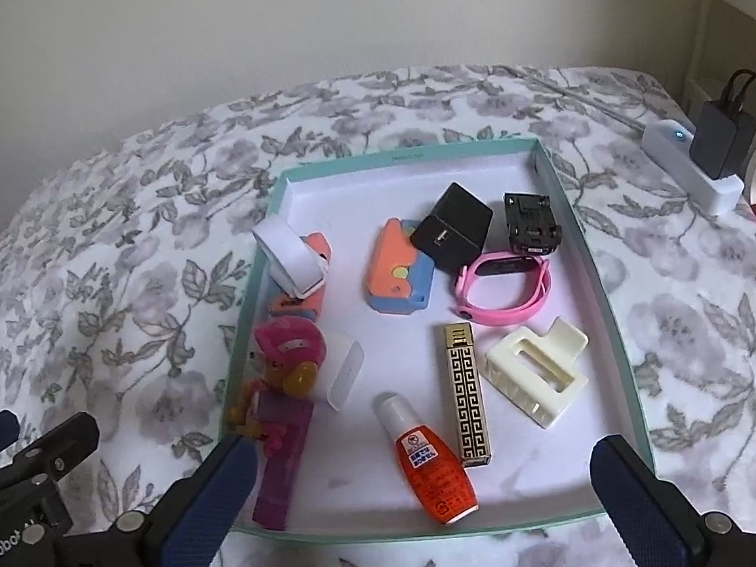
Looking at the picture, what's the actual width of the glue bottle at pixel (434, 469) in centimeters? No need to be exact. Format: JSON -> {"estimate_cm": 3}
